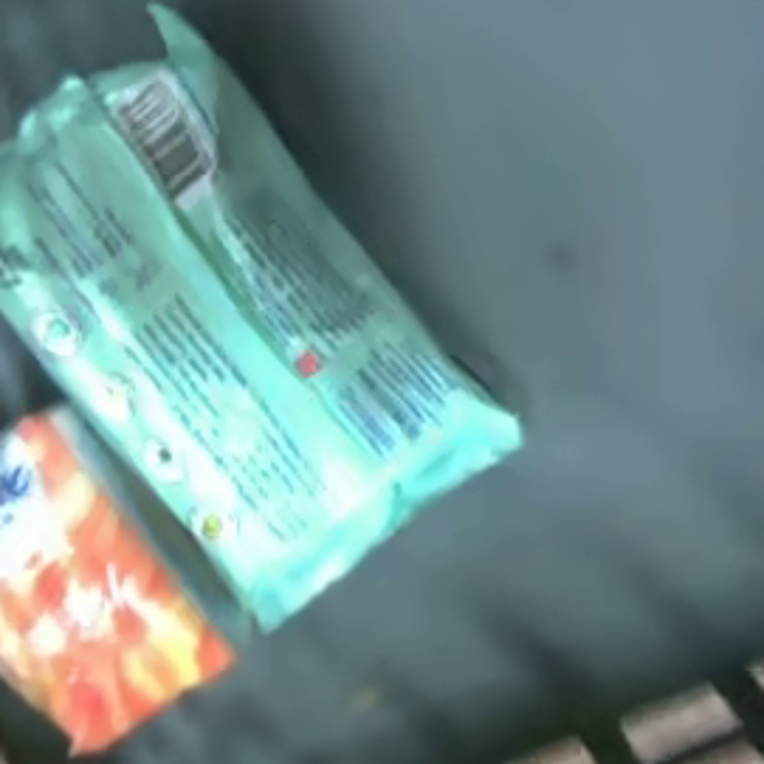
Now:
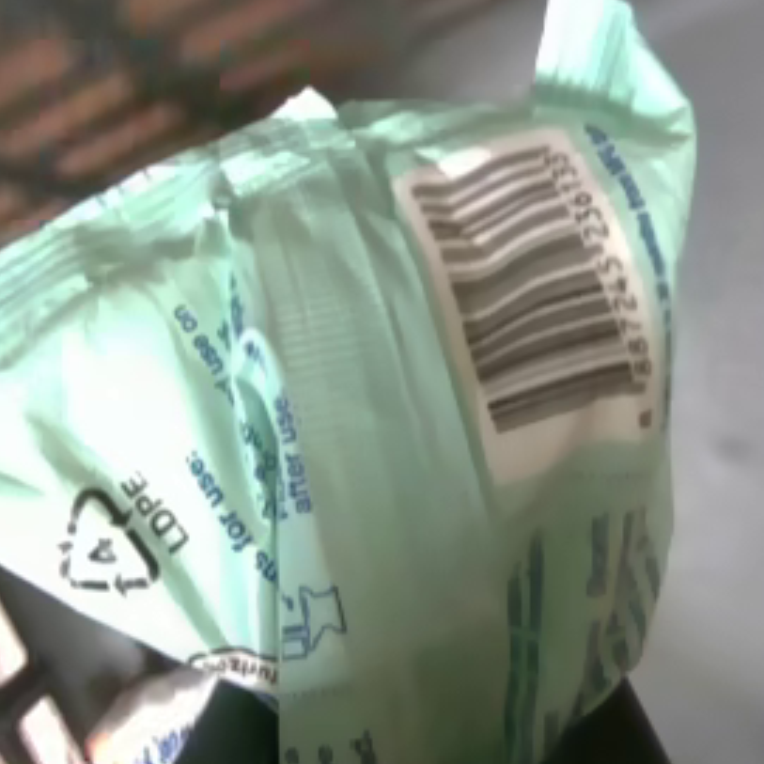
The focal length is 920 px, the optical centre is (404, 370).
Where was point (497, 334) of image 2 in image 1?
moved
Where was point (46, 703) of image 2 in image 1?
out of view
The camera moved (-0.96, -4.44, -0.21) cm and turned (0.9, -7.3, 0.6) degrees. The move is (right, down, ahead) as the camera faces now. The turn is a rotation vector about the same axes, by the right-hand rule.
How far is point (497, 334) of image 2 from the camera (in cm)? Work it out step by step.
Same point in image 1: it moved, so can't triangulate
Depth: about 7.3 cm
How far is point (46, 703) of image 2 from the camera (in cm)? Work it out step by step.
Same point in image 1: out of view, so can't triangulate
Depth: about 22.9 cm
